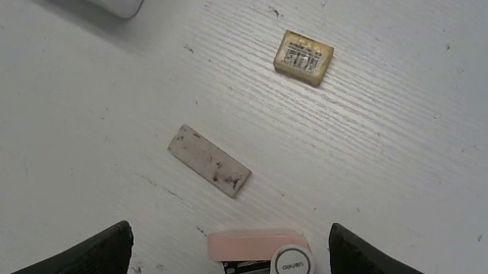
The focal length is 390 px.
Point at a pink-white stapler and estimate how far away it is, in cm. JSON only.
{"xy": [260, 263], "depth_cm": 23.5}
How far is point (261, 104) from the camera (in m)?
0.252
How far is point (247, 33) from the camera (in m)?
0.252
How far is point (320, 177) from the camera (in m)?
0.248
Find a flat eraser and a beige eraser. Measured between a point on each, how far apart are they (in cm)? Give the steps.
Flat eraser: pixel (208, 159), depth ≈ 24.7 cm
Beige eraser: pixel (303, 56), depth ≈ 23.5 cm
Difference in the image plane ≈ 8.6 cm
Depth difference = 24.7 − 23.5 = 1.2 cm
Total distance = √(difference in the image plane² + depth difference²) = √(8.6² + 1.2²) = 8.7 cm
